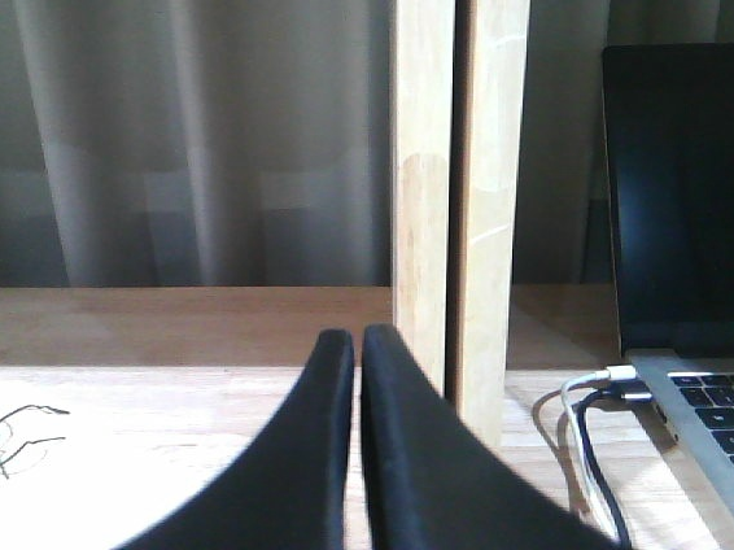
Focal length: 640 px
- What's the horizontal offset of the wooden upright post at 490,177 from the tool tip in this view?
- Right: 5.3 centimetres.
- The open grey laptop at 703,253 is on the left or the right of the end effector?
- Right.
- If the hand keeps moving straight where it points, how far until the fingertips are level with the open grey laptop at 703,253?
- Approx. 30.2 centimetres.
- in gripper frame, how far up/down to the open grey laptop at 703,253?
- Down: 12.0 centimetres.
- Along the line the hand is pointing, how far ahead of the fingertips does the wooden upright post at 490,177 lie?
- Approx. 13.2 centimetres.
